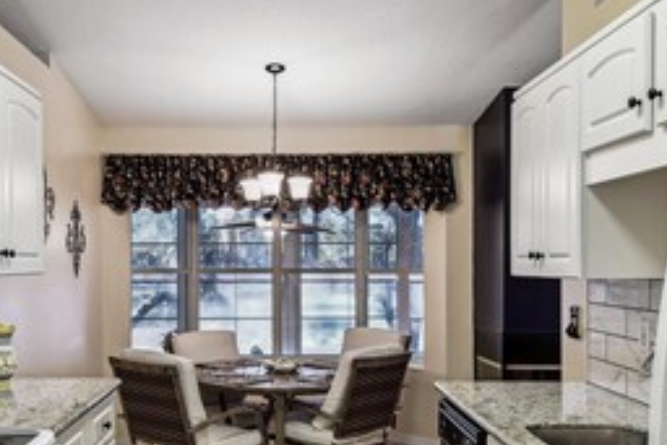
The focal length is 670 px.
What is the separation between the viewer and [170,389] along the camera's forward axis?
3.22 m

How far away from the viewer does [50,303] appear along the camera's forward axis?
3.62 m

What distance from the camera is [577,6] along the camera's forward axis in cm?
271

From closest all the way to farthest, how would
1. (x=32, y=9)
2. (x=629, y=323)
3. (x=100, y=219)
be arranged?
(x=629, y=323), (x=32, y=9), (x=100, y=219)

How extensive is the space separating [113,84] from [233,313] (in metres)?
2.05

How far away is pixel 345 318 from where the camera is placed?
538cm

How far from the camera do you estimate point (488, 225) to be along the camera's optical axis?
4531 mm

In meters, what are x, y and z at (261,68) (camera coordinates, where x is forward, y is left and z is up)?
(4.02, 0.44, 0.89)

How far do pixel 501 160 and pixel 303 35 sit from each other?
4.98ft

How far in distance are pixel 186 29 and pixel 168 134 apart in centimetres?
170

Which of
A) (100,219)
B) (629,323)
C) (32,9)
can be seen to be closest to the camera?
(629,323)

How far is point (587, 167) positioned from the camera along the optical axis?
2.20 m

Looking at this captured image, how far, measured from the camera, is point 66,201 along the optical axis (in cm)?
399

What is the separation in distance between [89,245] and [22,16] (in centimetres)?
176

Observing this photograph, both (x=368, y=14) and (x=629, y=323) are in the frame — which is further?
(x=368, y=14)

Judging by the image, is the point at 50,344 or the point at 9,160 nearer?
the point at 9,160

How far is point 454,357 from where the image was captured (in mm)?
4995

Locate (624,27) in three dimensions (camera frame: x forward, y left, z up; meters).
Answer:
(2.00, -0.80, 0.54)

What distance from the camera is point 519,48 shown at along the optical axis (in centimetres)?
383

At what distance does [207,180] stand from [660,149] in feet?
12.3

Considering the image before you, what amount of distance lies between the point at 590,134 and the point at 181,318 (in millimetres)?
3843

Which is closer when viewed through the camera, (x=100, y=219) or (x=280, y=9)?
(x=280, y=9)

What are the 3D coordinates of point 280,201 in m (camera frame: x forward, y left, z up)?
(4.01, 0.34, 0.11)
